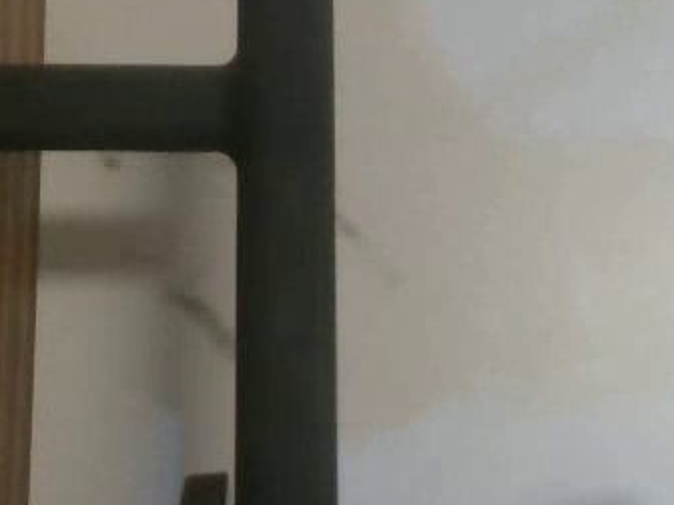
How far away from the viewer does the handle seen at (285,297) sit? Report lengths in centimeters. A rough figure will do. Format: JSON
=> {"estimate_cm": 15}
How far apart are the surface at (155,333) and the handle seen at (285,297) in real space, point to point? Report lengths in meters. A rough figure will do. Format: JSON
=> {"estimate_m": 0.10}
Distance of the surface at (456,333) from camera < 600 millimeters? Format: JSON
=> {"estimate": true}
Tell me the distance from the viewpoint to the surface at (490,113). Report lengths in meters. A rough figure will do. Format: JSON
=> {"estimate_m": 0.26}
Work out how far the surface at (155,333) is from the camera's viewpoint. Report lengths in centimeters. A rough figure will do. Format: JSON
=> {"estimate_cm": 25}
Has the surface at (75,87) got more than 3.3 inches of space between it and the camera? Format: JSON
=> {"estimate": true}
